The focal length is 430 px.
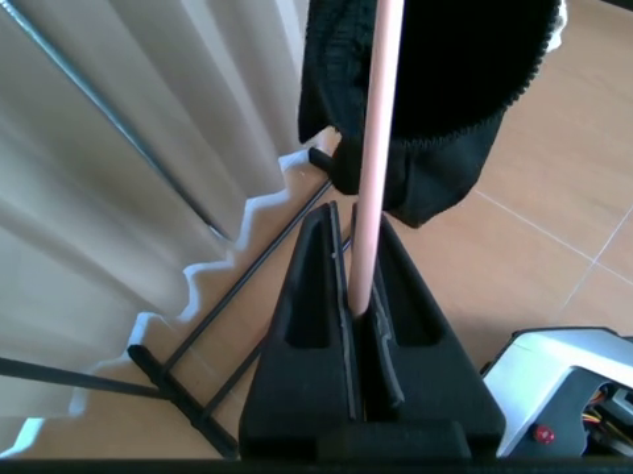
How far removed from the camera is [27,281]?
0.809m

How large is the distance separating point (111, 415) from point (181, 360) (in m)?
0.232

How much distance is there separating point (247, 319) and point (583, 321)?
83.4 cm

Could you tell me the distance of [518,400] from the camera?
30.37 inches

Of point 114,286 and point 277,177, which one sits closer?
point 114,286

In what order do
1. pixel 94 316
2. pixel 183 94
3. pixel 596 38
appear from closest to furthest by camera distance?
pixel 183 94 → pixel 94 316 → pixel 596 38

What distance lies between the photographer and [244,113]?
3.108 ft

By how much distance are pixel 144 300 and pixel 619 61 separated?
59.79 inches

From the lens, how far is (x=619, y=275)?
3.435ft

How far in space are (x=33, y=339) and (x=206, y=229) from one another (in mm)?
439

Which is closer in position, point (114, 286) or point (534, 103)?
point (114, 286)

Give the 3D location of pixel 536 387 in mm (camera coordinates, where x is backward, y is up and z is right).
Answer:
(-772, -271, 393)

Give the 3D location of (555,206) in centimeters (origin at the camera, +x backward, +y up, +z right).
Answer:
(-114.6, 8.3, 63.6)

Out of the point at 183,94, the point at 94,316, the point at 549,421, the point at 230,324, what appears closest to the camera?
the point at 549,421

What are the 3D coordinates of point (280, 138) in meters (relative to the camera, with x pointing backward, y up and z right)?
(-1.239, 0.284, -0.106)

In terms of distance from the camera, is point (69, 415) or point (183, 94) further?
point (69, 415)

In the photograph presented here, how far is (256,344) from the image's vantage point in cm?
113.4

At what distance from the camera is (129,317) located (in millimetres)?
1142

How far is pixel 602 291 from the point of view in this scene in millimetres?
1040

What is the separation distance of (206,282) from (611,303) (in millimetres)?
1039

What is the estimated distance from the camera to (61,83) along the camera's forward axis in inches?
24.09

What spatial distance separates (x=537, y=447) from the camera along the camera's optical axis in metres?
0.741

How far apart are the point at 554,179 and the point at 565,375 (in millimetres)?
608
